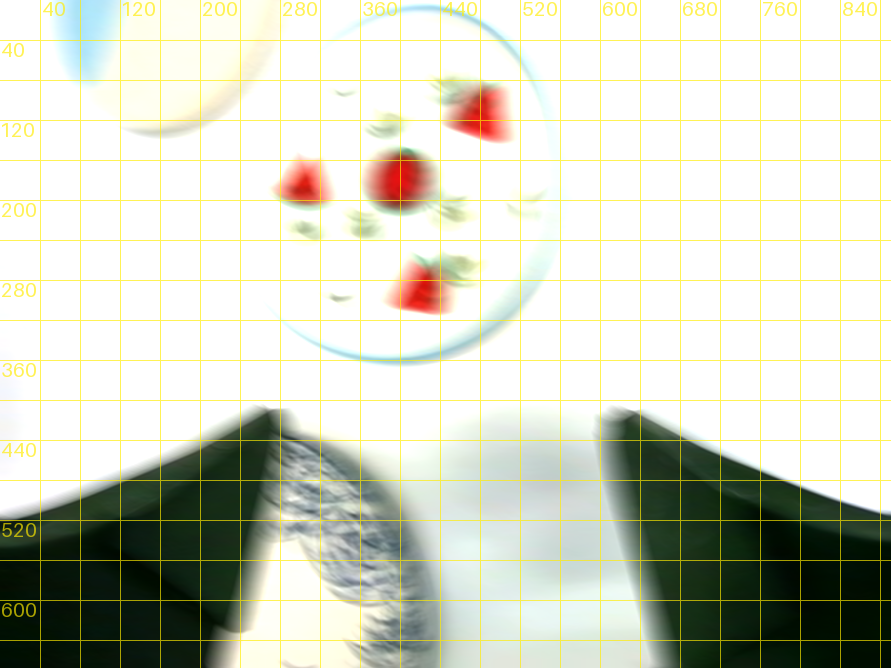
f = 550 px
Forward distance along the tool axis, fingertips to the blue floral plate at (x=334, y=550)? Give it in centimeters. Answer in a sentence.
Ignoring sideways offset, the blue floral plate at (x=334, y=550) is ahead of the fingertips along the tool axis by 4.2 cm.
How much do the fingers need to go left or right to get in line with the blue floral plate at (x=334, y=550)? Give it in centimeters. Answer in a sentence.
Lining my fingers up with the blue floral plate at (x=334, y=550) takes a sideways move of 7.1 cm to the left.
